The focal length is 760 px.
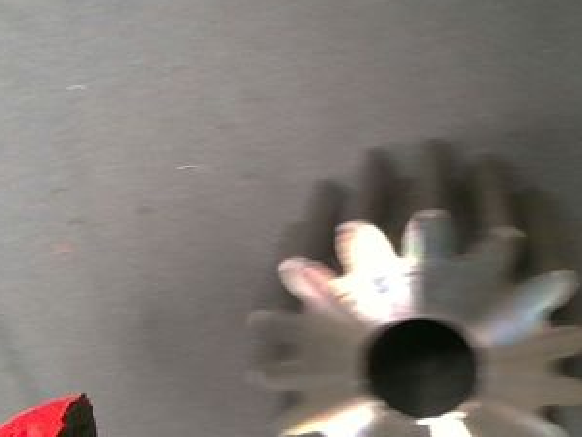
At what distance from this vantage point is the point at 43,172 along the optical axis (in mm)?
118

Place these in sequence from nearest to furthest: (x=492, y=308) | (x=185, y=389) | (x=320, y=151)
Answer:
1. (x=492, y=308)
2. (x=320, y=151)
3. (x=185, y=389)

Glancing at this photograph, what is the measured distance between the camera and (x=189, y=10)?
10.4cm

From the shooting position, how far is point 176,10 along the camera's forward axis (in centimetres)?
10.4

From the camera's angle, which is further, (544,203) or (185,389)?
(185,389)

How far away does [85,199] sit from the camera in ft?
0.39

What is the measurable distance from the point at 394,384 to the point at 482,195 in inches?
1.06

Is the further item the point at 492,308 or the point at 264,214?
the point at 264,214

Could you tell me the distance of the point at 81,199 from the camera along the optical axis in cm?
11.9

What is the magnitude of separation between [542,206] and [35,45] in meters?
0.07

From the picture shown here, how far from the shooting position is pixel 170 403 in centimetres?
13.2

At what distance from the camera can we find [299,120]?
10.8 cm

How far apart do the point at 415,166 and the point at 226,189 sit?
0.03 meters

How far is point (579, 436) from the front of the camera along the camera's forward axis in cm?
12.2

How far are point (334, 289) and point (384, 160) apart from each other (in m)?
0.03

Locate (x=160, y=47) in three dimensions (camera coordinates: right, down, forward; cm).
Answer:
(-1.7, -2.3, 10.7)

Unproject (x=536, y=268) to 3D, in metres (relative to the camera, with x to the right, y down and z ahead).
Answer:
(0.029, 0.006, 0.086)
